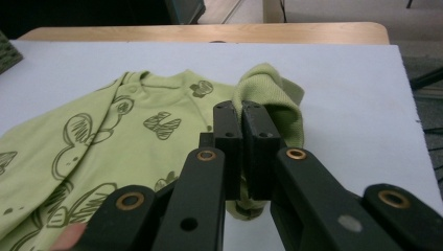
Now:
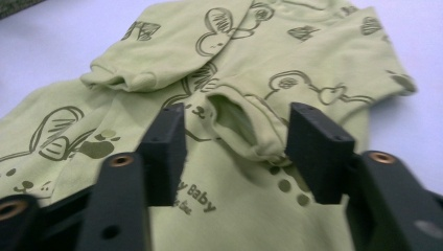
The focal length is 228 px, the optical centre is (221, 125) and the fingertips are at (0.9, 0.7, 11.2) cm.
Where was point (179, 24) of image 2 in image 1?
[36, 145]
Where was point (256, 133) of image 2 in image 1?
out of view
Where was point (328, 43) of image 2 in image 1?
[176, 129]
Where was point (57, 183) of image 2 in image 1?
out of view
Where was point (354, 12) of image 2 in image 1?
[203, 86]
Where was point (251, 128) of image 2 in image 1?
out of view
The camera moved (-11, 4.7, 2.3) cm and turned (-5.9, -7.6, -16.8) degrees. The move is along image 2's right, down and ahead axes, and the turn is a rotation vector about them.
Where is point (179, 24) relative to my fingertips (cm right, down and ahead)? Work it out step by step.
Same point in image 1: (36, 145)
Lens distortion: small
Without the rotation = (36, 145) rotated by (5.9, 7.6, 16.8) degrees = (85, 75)
Parallax in x = 85 - 179 = -94 px
Pixels from centre = 85 - 221 = -136 px
Depth = (focal length * move right - pixels from centre * move ahead) / parallax = (228 * (-11) - (-136) * 2.3) / (-94) = (-2508 - (-312.8)) / (-94) = -2195.2 / (-94) = 23.4 cm
Right of the camera = (x - centre x) * depth / focal length = (179 - 221) * 23.4 / 228 = -4.3 cm
Down from the camera = (y - centre y) * depth / focal length = (24 - 125) * 23.4 / 228 = -10.4 cm
From the fingertips = (right, down, depth) - fingertips = (-4.3, -10.4, 23.4) - (0.9, 0.7, 11.2) = (-5.2, -11.1, 12.2) cm
Would the fingertips close on that exact spot? no
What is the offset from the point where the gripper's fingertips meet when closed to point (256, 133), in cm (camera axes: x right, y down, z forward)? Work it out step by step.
Same point in image 1: out of view, so can't triangulate
Depth by eye ~ 12.6 cm
Right of the camera = (x - centre x) * depth / focal length = (256 - 221) * 12.6 / 228 = 1.9 cm
Down from the camera = (y - centre y) * depth / focal length = (133 - 125) * 12.6 / 228 = 0.4 cm
From the fingertips = (right, down, depth) - fingertips = (1.9, 0.4, 12.6) - (0.9, 0.7, 11.2) = (1.0, -0.3, 1.4) cm
Would the fingertips close on that exact spot? maybe
